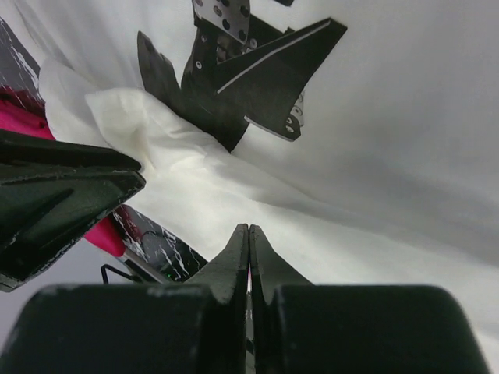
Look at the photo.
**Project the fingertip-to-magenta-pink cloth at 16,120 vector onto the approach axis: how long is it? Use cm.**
23.3 cm.

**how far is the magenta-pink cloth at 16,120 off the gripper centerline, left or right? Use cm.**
29.6 cm to the left.

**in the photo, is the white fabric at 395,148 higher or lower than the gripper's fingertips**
Higher.

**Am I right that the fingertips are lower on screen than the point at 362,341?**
No.

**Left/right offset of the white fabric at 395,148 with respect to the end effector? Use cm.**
4.8 cm to the right.

